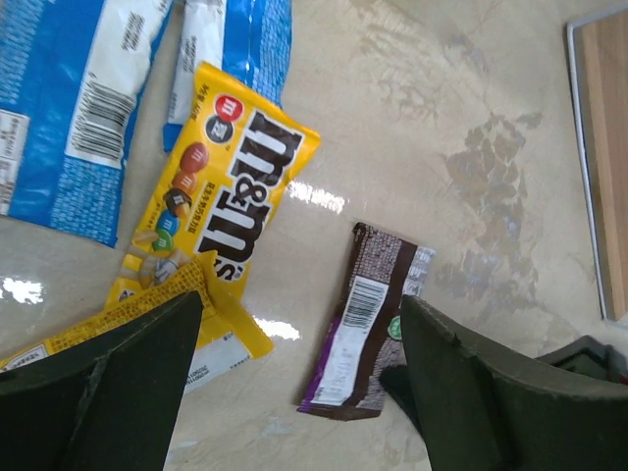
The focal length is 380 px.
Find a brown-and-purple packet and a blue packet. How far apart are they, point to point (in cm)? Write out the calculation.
Brown-and-purple packet: pixel (387, 269), depth ≈ 23.9 cm
Blue packet: pixel (77, 56), depth ≈ 14.6 cm
Offset across the image ≈ 16.3 cm
Depth offset = 23.9 - 14.6 = 9.3 cm
Distance = √(offset across the image² + depth offset²) = √(16.3² + 9.3²) = 18.8 cm
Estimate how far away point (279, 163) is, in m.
0.183
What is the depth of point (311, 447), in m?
0.248
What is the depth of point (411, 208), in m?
0.263
